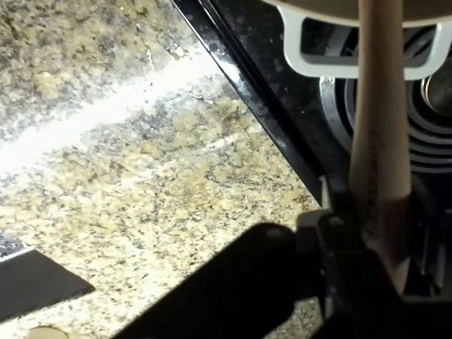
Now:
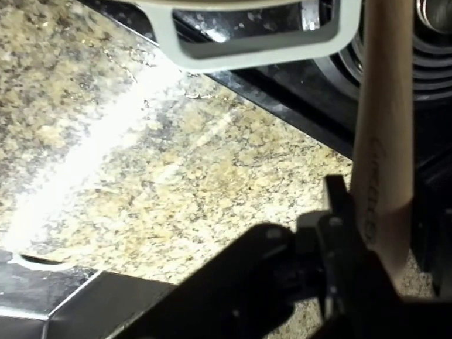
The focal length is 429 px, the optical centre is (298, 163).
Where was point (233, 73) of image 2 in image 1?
[247, 80]
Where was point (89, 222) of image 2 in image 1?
[40, 185]
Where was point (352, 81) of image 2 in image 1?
[346, 128]
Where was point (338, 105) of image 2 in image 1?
[326, 146]
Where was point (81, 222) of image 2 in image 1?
[32, 183]
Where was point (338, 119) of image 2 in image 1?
[321, 160]
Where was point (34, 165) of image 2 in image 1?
[16, 107]
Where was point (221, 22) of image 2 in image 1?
[255, 31]
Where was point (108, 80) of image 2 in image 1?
[126, 51]
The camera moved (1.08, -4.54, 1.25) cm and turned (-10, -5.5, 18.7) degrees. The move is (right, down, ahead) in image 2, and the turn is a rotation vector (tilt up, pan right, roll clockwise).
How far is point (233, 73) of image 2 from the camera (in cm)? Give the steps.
Same point in image 1: (247, 80)
Lens distortion: small
Without the rotation = (247, 80) rotated by (10, 5.5, -18.7) degrees = (249, 17)
Parallax in y = 17 - 73 = -56 px
Pixels from centre = 17 - 163 = -146 px
Depth = (focal length × move down - pixels from centre × move ahead) / parallax = (429 × (-4.54) - (-146) × 1.25) / (-56) = (-1947.66 - (-182.5)) / (-56) = -1765.16 / (-56) = 31.5 cm
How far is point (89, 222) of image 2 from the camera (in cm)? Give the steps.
Same point in image 1: (40, 185)
Lens distortion: small
Without the rotation = (40, 185) rotated by (10, 5.5, -18.7) degrees = (102, 183)
Parallax in y = 183 - 222 = -39 px
Pixels from centre = 183 - 163 = 20 px
Depth = (focal length × move down - pixels from centre × move ahead) / parallax = (429 × (-4.54) - 20 × 1.25) / (-39) = (-1947.66 - 25) / (-39) = -1972.66 / (-39) = 50.6 cm
